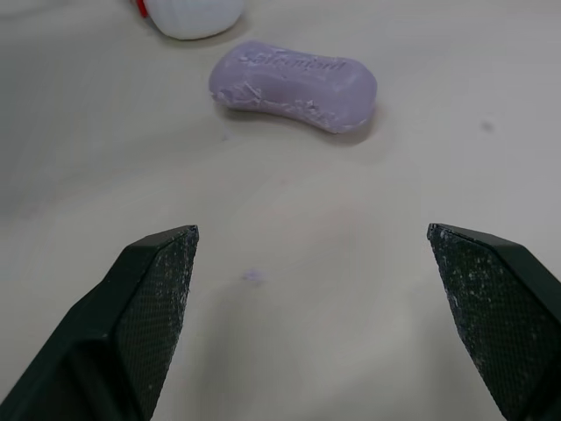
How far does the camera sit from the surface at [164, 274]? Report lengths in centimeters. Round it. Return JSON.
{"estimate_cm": 8}
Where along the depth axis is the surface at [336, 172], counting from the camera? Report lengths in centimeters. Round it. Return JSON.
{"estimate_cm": 16}
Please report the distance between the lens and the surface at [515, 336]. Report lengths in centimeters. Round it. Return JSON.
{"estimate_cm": 7}
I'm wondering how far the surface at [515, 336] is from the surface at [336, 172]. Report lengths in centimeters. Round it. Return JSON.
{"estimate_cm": 11}
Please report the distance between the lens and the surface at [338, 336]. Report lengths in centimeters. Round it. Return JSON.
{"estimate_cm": 11}
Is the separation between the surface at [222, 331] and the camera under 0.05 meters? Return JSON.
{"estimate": false}
